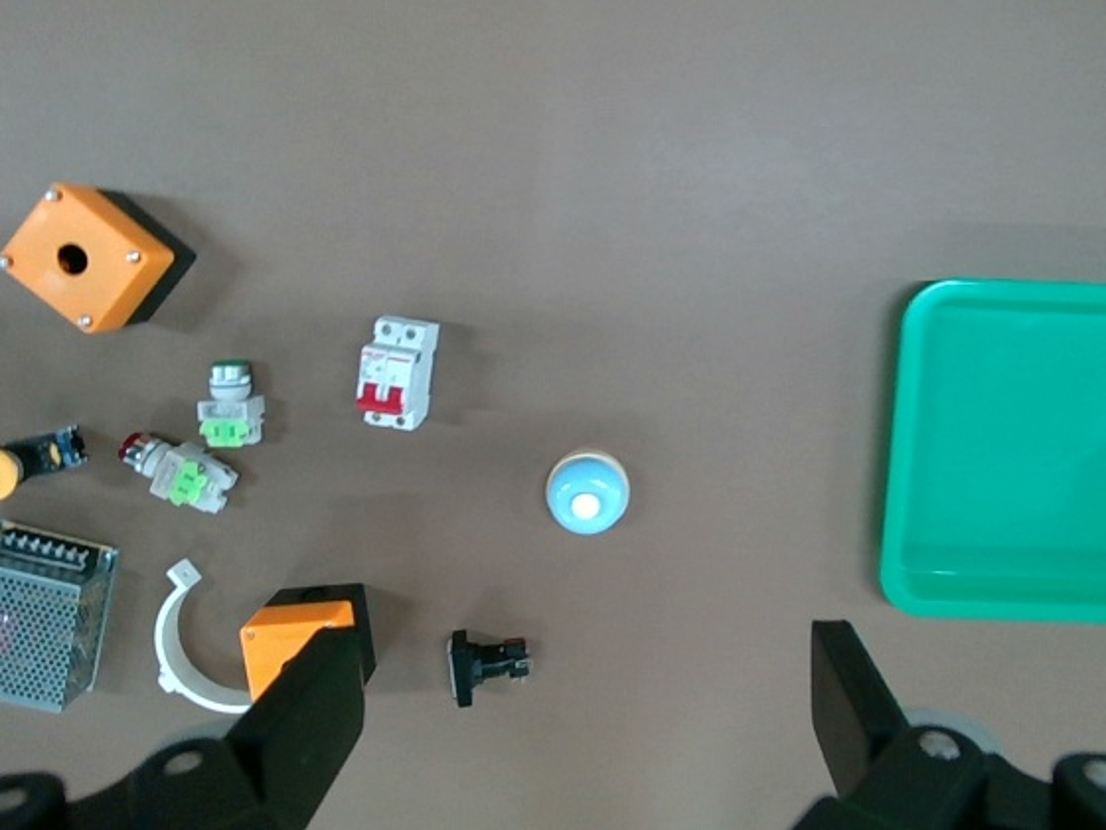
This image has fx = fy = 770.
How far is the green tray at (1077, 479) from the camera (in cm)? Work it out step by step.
Actual size ≈ 26.4 cm
Edge pixels: (1071, 619), (1083, 285)
Size in pixels = √((1083 − 1071)² + (619 − 285)²) = 334 px
Distance = focal length × actual size ÷ size in pixels = 770 × 26.4 ÷ 334 = 60.9 cm
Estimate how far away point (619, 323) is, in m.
0.591
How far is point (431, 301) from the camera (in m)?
0.588
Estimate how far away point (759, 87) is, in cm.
56.3
